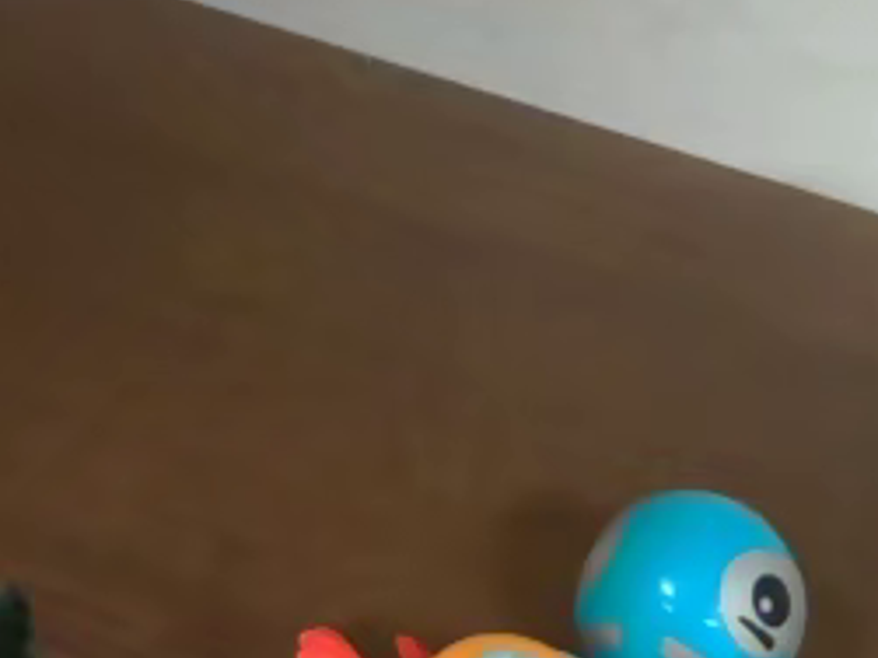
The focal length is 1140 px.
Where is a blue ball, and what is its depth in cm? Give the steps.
Location: (690, 586)
Edges: (591, 554), (791, 654)
Size in the image = √((791 − 591)² + (654 − 554)²) = 224 px
Physical size ≈ 5.4 cm
Depth = focal length × physical size ÷ size in the image = 1140 × 5.4 ÷ 224 = 27.5 cm
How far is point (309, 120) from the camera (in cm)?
55.7
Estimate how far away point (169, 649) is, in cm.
28.3
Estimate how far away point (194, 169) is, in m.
0.490
